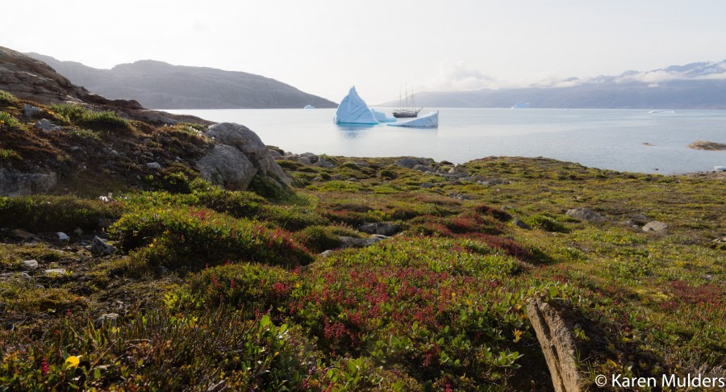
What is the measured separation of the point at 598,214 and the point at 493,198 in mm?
10632

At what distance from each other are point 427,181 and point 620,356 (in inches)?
1741

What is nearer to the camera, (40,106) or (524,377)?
(524,377)

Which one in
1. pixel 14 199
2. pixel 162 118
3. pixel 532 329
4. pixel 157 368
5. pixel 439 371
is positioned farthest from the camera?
pixel 162 118

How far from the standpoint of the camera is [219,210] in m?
14.6

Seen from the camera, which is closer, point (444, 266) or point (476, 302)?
point (476, 302)

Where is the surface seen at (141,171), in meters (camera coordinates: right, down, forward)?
(-9.70, -1.08, 16.66)

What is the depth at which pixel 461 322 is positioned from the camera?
7.20m

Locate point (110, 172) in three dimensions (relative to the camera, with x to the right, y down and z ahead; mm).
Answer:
(-10349, -977, 15609)

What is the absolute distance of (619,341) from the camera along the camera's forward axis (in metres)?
6.07

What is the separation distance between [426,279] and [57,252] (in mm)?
8581

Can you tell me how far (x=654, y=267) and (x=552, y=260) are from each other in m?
3.95

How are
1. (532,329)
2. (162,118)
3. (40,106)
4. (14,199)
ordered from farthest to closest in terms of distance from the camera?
(162,118) > (40,106) > (14,199) > (532,329)

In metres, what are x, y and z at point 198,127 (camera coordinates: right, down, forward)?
(-10.87, -4.54, 25.05)

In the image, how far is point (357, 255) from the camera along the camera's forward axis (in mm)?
11695

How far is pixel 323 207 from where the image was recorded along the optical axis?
20.4 meters

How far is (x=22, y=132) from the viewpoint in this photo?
14805 mm

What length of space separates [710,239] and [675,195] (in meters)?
20.4

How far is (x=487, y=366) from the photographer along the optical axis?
6.27 meters

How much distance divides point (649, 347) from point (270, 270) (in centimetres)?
696

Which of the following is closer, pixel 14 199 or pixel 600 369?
pixel 600 369

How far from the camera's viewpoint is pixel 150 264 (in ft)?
27.8

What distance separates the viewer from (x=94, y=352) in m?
3.91
